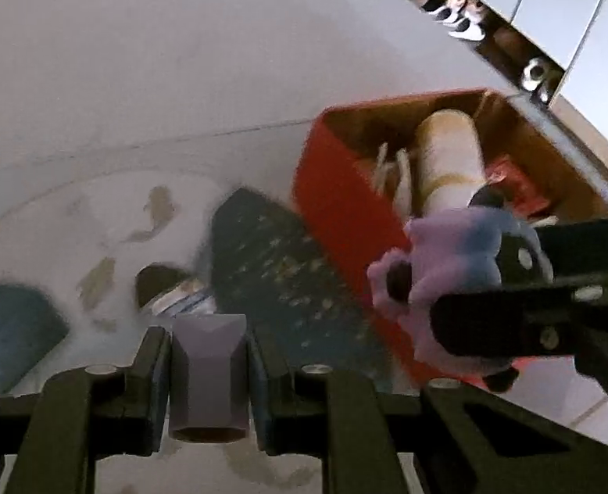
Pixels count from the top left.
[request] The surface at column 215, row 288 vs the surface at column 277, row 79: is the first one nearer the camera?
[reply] Yes.
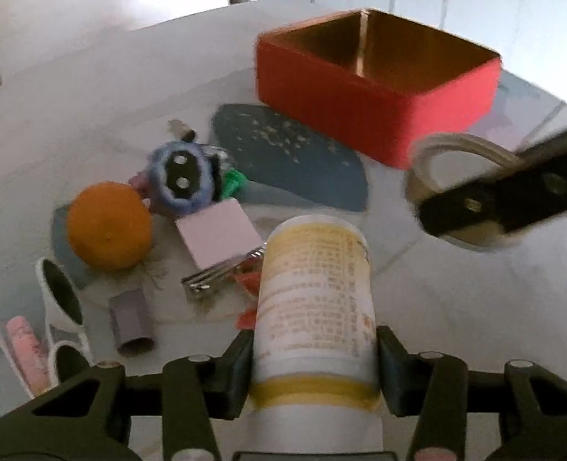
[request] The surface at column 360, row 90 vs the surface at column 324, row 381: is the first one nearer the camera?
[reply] No.
